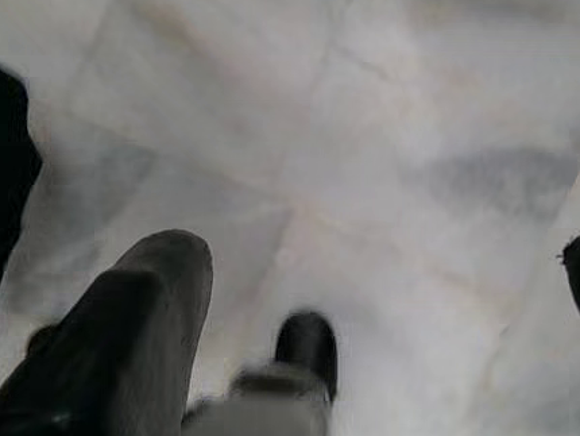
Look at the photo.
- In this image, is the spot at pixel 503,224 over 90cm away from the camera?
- no
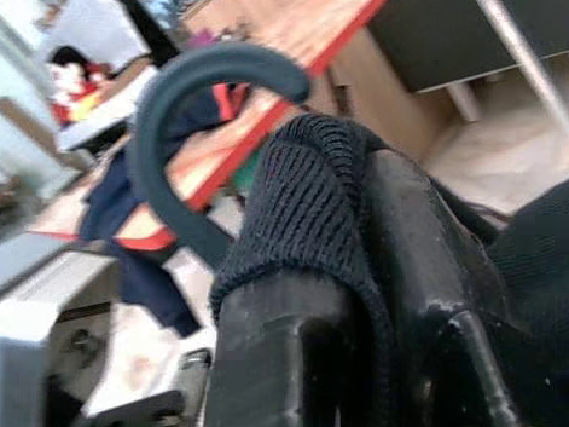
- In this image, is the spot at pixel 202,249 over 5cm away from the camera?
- yes
